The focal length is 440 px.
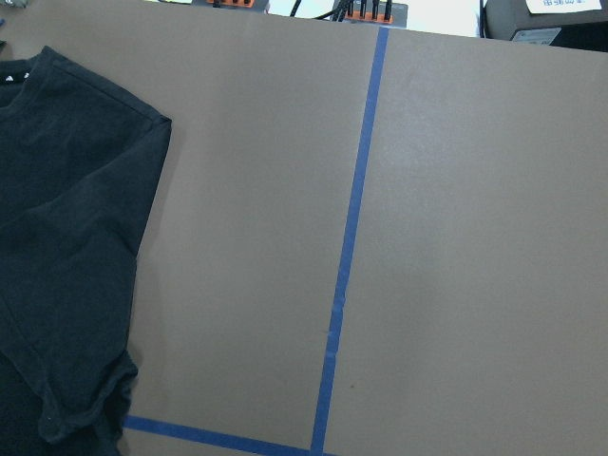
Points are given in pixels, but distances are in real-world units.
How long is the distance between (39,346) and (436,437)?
0.330 meters

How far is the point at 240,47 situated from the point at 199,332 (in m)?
0.280

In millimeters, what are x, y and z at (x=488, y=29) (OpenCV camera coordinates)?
(227, -243, 542)

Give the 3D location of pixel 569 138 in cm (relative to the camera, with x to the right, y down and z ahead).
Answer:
(24.4, -8.2, 40.5)

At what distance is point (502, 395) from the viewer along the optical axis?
0.348 m

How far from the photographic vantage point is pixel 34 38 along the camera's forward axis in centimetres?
45.6

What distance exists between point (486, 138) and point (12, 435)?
0.480 m

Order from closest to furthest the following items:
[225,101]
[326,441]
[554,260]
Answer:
[326,441] → [554,260] → [225,101]

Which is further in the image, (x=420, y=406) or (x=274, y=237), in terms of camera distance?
(x=274, y=237)

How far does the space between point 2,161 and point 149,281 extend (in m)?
0.193

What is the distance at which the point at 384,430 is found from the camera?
34.4 centimetres

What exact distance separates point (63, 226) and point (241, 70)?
0.222m

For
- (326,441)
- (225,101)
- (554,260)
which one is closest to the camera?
(326,441)

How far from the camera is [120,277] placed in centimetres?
37.2

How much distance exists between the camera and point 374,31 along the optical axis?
1.447ft

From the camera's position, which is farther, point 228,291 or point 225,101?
point 225,101

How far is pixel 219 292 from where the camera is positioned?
0.378m

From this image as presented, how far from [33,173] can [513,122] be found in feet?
1.492

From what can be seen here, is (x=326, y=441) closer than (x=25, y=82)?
Yes

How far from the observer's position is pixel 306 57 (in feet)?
1.431

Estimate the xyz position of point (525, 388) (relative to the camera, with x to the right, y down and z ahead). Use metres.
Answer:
(0.176, 0.129, 0.349)

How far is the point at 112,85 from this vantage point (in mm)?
431

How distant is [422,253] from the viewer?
0.381 metres
